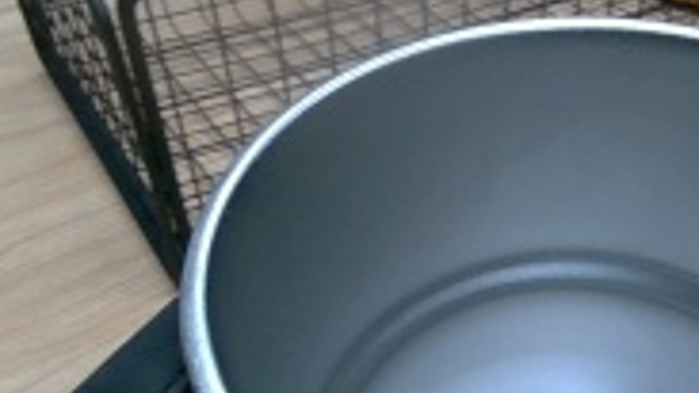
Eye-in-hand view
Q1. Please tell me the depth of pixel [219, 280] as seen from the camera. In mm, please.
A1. 72 millimeters

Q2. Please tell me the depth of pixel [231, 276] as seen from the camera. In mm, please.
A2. 74 millimeters

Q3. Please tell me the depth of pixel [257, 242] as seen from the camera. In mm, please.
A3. 80 millimeters

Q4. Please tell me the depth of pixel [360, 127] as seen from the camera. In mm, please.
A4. 88 millimeters

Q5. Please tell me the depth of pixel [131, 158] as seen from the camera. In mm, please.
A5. 251 millimeters

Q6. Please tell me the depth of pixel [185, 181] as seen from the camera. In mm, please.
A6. 260 millimeters

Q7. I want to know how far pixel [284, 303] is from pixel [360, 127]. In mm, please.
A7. 20 millimeters

